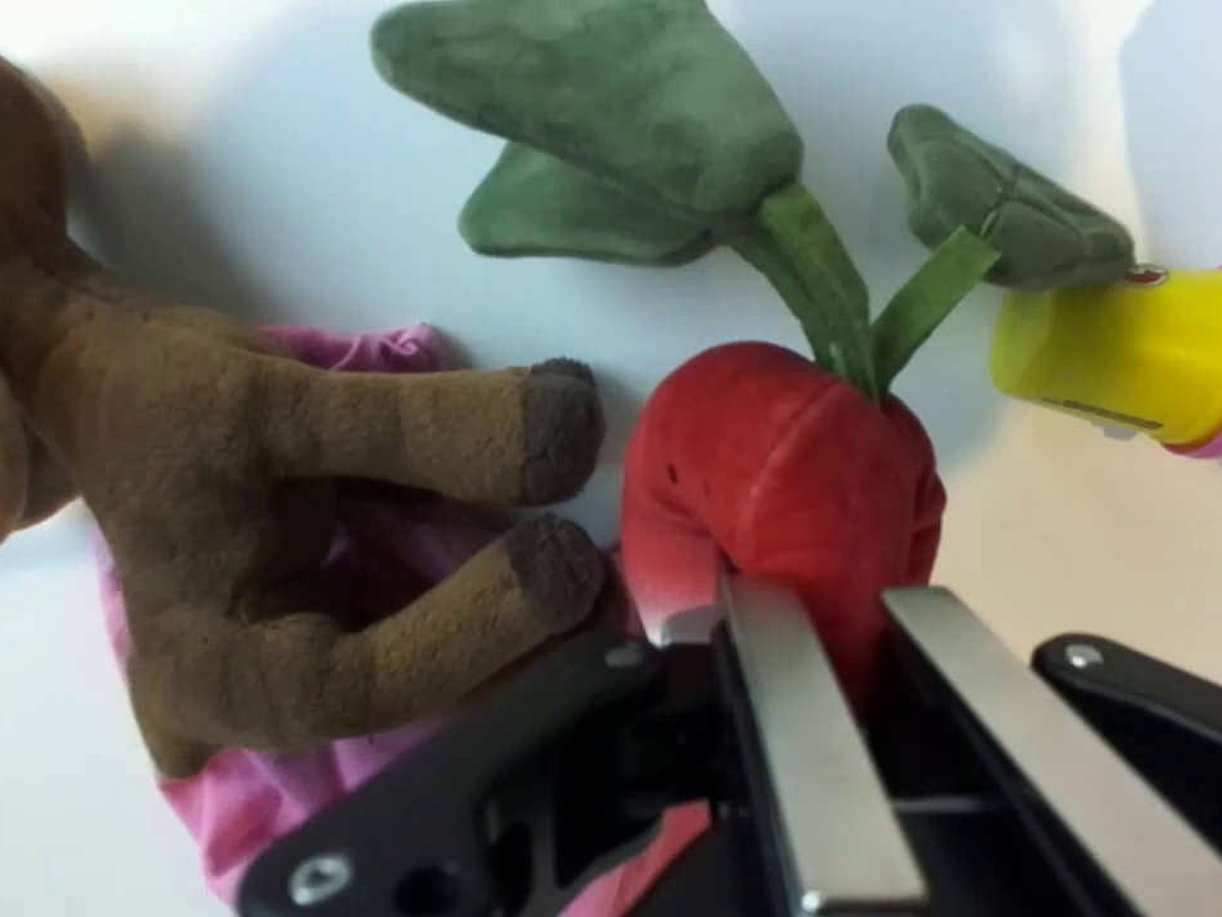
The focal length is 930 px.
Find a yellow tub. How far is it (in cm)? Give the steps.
Position in the image: (1137, 357)
Edge pixels: (1145, 270), (1145, 433)
Span in the image = 433 - 270 = 163 px
Physical span ≈ 4.1 cm
Distance = focal length · physical span / span in the image = 930 · 4.1 / 163 = 23.4 cm
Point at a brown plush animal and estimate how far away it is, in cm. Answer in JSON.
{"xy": [183, 395], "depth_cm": 20.2}
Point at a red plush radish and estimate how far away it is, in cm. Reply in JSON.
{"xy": [806, 473], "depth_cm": 12.8}
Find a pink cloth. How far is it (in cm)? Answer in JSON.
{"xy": [399, 344], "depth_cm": 25.4}
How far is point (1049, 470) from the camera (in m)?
0.281
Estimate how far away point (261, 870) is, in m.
0.076
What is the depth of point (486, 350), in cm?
26.5
